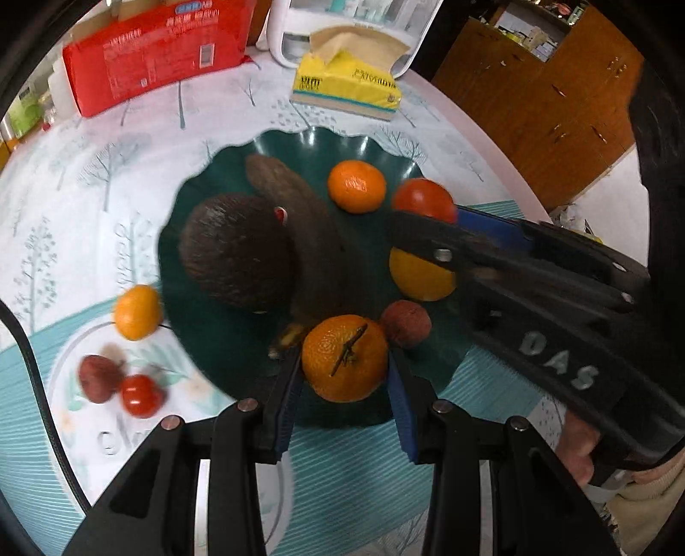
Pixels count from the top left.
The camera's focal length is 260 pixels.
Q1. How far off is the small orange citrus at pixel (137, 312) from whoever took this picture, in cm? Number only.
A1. 11.8

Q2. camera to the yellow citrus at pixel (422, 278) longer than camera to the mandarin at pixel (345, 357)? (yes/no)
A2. yes

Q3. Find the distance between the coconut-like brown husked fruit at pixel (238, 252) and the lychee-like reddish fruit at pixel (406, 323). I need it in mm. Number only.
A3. 103

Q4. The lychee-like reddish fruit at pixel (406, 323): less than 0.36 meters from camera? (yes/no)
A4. yes

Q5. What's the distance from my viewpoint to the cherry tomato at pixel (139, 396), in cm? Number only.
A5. 10.5

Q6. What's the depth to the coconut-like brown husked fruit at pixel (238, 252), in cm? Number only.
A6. 11.9

